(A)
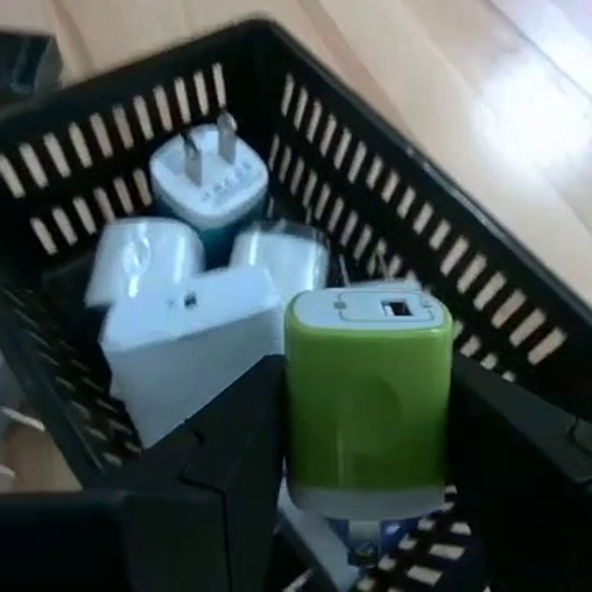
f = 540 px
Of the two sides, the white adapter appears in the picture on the left.
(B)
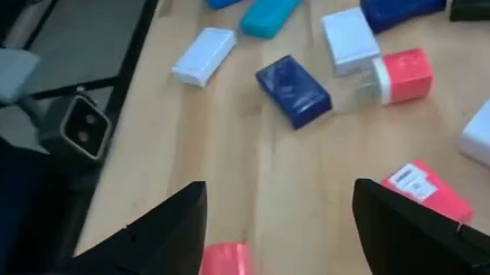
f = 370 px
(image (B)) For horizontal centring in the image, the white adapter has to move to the left.
